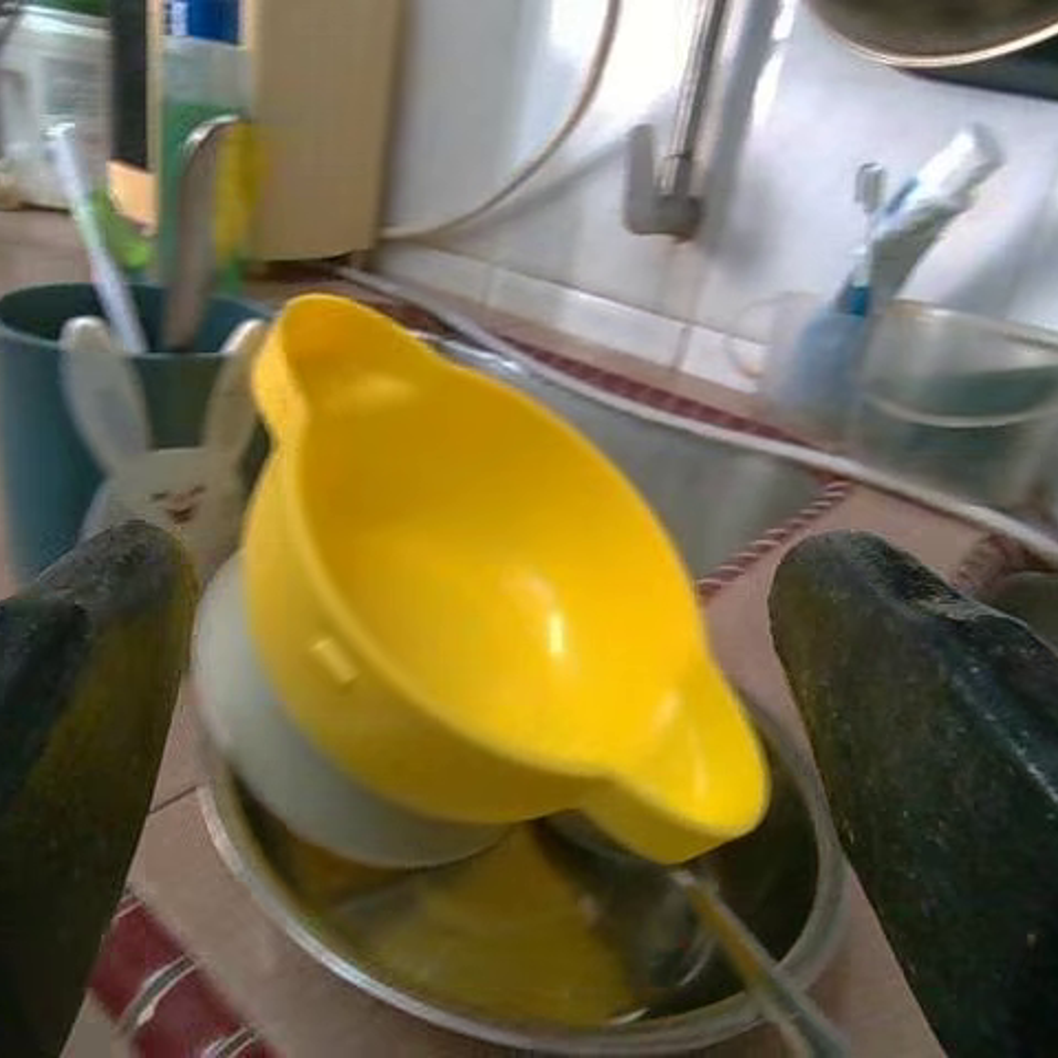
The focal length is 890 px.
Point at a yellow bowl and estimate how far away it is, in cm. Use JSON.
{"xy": [479, 622], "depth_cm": 22.4}
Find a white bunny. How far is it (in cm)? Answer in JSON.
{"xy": [186, 490], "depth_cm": 23.2}
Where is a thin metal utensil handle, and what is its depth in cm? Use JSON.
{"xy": [787, 1008], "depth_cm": 15.8}
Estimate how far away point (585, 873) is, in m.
0.212
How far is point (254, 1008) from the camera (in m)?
0.172
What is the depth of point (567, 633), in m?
0.228
